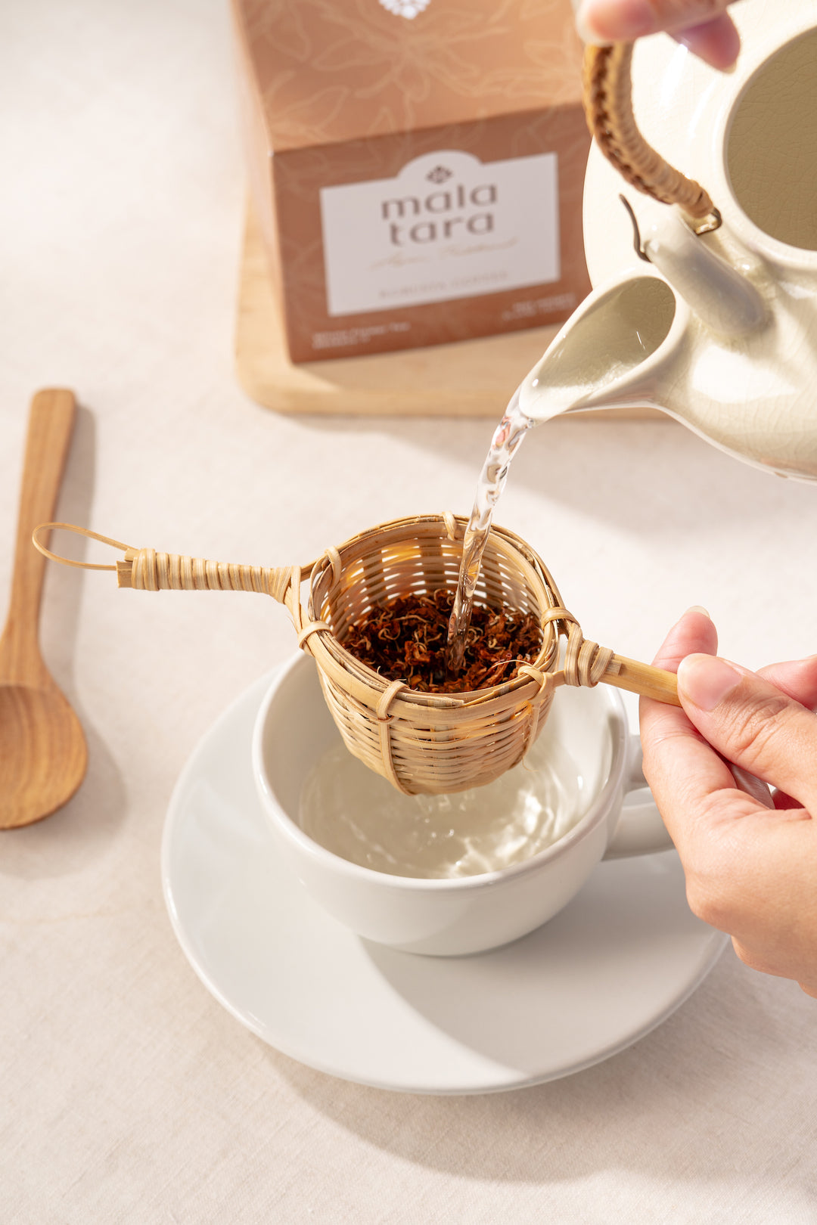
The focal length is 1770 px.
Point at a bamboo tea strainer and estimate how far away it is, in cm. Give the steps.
Location: (397, 708)
Endpoints: (39, 527), (676, 703)
Span in the image = sqrt((676 - 39)^2 + (703 - 527)^2) = 661 px
True span ≈ 17.1 cm
Depth = focal length * true span / span in the image = 1770 * 17.1 / 661 = 45.8 cm
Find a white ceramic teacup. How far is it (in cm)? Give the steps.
Location: (455, 897)
Endpoints: (267, 816), (668, 838)
Span in the image = sqrt((668 - 267)^2 + (838 - 816)^2) = 402 px
True span ≈ 10.5 cm
Depth = focal length * true span / span in the image = 1770 * 10.5 / 402 = 46.2 cm
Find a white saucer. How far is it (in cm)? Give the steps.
Location: (411, 991)
Endpoints: (167, 888), (666, 1015)
Span in the image = sqrt((666 - 167)^2 + (1015 - 888)^2) = 515 px
True span ≈ 14.0 cm
Depth = focal length * true span / span in the image = 1770 * 14.0 / 515 = 48.1 cm
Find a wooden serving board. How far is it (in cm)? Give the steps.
Location: (379, 373)
Endpoints: (235, 337), (666, 418)
Span in the image = sqrt((666 - 235)^2 + (418 - 337)^2) = 439 px
True span ≈ 16.9 cm
Depth = focal length * true span / span in the image = 1770 * 16.9 / 439 = 68.1 cm
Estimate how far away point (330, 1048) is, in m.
0.465
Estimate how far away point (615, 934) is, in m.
0.485
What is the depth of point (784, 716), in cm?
45.3
